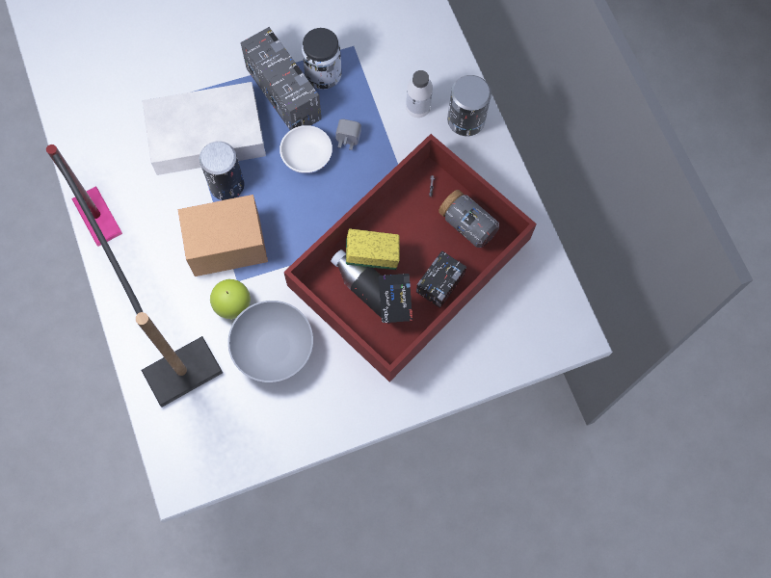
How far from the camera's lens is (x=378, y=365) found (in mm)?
1695

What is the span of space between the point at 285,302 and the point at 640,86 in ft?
2.35

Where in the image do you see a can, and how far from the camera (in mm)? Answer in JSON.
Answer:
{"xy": [222, 170], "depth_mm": 1724}

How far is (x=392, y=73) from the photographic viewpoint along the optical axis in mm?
1931

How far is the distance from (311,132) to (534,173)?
0.70 m

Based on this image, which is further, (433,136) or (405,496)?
(405,496)

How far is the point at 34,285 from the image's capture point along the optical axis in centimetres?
277.8

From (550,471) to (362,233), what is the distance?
1170mm

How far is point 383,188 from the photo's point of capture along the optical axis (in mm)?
1786

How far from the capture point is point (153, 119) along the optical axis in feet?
6.00

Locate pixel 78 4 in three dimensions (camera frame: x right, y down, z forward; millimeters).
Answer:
(-621, -577, 1974)

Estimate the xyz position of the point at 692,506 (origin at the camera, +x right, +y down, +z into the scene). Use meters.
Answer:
(0.819, 0.580, 2.602)

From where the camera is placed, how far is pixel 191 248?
1710mm

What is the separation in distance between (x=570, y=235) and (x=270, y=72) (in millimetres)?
830

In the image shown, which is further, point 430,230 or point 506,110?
point 506,110

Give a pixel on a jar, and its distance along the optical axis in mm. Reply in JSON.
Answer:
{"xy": [468, 219], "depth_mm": 1766}

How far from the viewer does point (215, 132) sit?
1.82m

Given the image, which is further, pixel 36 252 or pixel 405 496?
pixel 36 252

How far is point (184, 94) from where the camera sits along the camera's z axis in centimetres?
184.8
